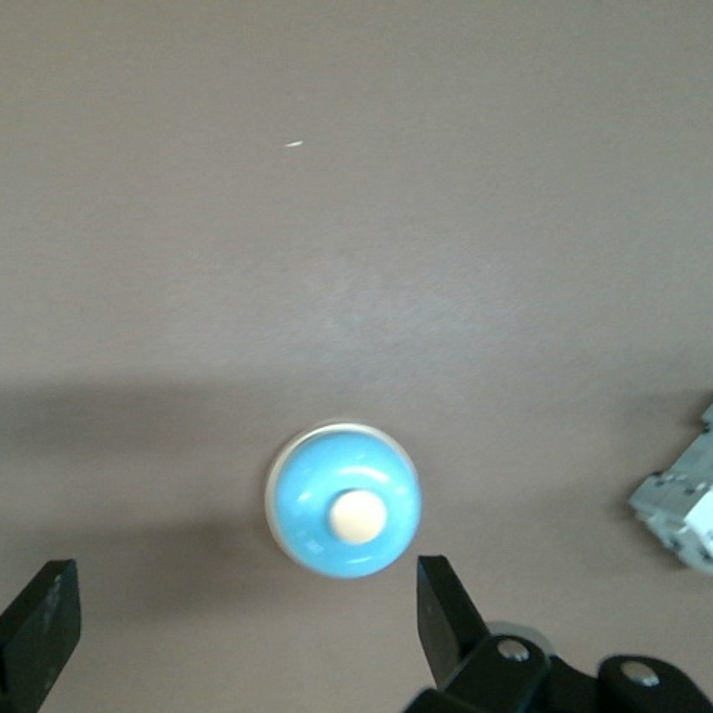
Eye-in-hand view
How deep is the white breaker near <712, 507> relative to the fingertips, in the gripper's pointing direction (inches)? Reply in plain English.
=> Along the gripper's pointing direction, the white breaker near <712, 507> lies ahead of the fingertips by 2.4 in.
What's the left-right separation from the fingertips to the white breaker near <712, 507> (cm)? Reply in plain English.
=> With respect to the gripper tips, the lateral displacement of the white breaker near <712, 507> is 18.2 cm to the right.
